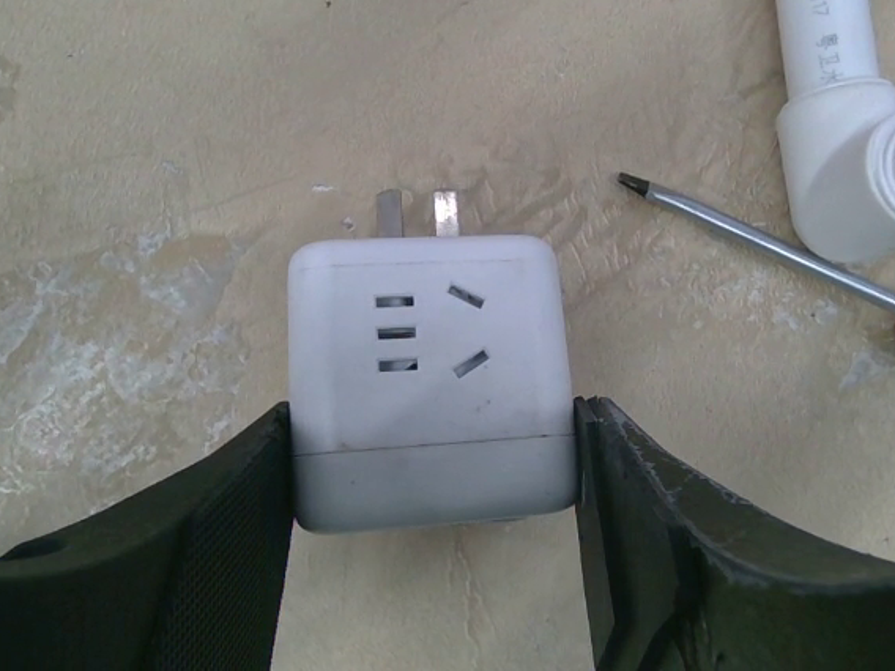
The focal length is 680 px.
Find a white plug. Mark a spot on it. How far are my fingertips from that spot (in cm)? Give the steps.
Where the fingertips would meet: pixel (451, 410), depth ≈ 14.8 cm
White plug: pixel (429, 363), depth ≈ 13.4 cm
Ahead = object depth - fingertip depth = 13.4 - 14.8 = -1.4 cm
Right of the fingertips ≈ -0.4 cm
Down from the fingertips ≈ -1.2 cm
Distance = sqrt(ahead^2 + right^2 + down^2) = sqrt((-1.4)^2 + (-0.4)^2 + (-1.2)^2) = 1.9 cm
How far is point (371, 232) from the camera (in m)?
0.20
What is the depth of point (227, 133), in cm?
20.0
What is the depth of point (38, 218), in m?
0.19
